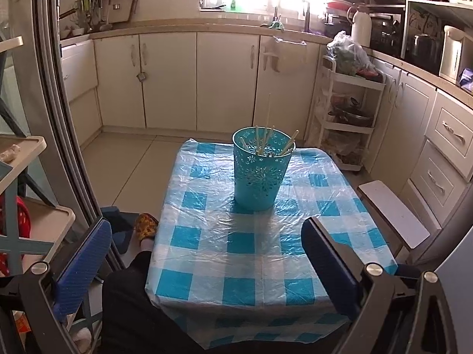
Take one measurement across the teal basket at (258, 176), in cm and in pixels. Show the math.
Real span ≈ 11.3 cm
Edge pixels: (234, 170), (287, 168)
Span in pixels = √((287 - 234)² + (170 - 168)²) = 53 px
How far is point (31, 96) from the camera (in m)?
0.348
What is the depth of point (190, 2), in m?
1.596
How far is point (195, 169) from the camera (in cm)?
65.4
